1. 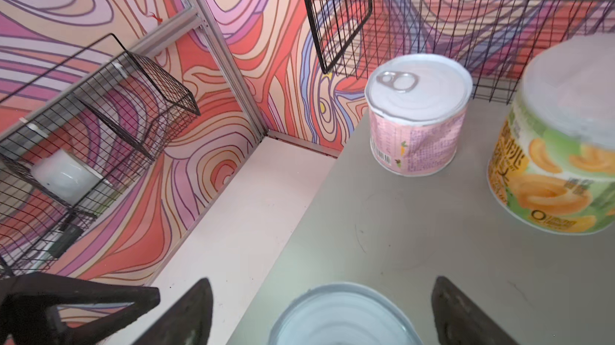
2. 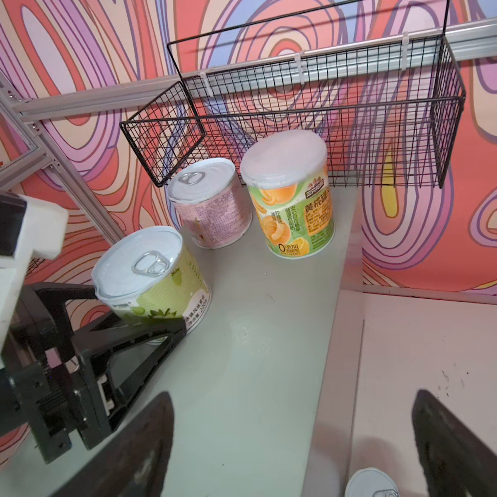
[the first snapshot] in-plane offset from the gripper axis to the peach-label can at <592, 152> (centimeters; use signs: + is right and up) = 12.8, 3.6
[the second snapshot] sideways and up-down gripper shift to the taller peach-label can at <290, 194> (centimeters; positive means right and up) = 0.4, 2.3
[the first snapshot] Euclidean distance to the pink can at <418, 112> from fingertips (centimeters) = 13.0
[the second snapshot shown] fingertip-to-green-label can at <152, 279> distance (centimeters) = 15.1
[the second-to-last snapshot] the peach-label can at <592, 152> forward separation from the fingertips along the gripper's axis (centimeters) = 3.9
